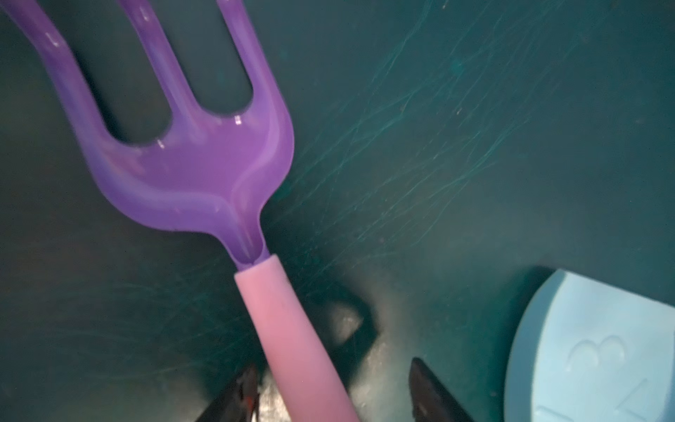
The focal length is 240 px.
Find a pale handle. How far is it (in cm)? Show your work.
Pixel: (310, 385)
Opposite edges: (267, 361), (317, 337)
Apparent span = √((317 - 267)² + (361 - 337)²) = 55 px
Real span ≈ 2.0 cm
Distance from the camera = focal length · real span / apparent span = 240 · 2.0 / 55 = 8.7 cm
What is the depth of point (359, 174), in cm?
11.0
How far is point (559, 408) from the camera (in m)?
0.132
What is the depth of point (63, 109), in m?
0.084
